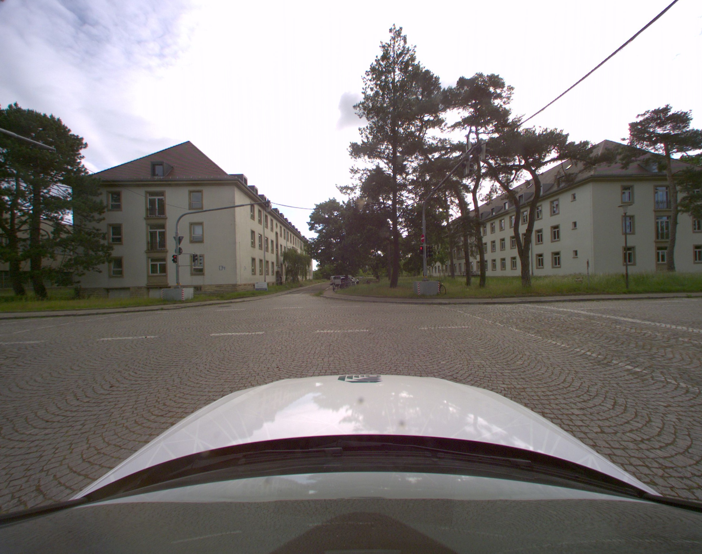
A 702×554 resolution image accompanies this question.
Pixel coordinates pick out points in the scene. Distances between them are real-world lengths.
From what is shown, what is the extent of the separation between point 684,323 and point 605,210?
30.5 meters

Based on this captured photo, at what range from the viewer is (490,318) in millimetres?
8840

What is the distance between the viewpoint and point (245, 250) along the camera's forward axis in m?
31.0

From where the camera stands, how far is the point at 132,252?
91.0ft

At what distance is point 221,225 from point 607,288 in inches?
1301

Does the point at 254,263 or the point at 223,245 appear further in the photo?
the point at 254,263

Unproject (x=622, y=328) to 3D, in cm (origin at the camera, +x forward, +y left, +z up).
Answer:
(703, -713, -141)

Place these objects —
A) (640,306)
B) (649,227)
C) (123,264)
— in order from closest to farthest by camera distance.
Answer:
(640,306) → (123,264) → (649,227)

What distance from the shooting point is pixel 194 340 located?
6.79 meters

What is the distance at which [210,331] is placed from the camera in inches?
308

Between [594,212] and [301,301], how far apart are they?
112ft

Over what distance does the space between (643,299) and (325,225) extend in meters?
32.8

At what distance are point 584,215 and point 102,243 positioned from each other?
53.8 metres

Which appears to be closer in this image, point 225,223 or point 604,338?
point 604,338

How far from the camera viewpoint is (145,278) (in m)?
27.8

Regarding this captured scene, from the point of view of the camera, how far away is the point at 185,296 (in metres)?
18.8

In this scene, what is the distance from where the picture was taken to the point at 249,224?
3247 centimetres

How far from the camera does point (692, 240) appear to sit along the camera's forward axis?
30.2 metres

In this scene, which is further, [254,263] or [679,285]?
[254,263]

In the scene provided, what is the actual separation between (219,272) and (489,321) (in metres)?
27.3

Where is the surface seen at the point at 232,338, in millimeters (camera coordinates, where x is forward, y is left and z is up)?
(6875, 3238, -1630)

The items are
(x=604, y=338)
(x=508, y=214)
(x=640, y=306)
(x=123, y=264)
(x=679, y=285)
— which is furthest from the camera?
(x=508, y=214)

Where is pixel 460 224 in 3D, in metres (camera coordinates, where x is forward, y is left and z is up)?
(19.53, -7.75, 3.76)
